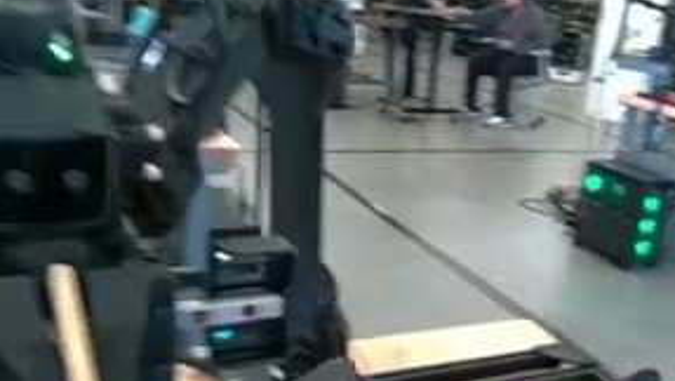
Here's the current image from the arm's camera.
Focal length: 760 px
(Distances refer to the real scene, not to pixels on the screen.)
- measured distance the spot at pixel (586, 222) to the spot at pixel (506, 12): 2.19 meters
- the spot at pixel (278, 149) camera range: 0.67 meters
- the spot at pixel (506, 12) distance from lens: 5.64 meters
